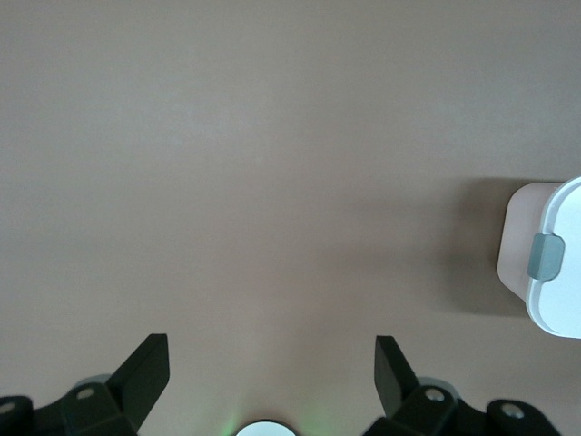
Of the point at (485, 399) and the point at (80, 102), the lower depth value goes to the point at (80, 102).
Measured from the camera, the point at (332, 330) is 26.6 inches away.
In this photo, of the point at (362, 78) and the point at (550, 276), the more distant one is the point at (362, 78).
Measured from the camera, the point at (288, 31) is 22.8 inches away.
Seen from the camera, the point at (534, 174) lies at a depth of 24.2 inches.
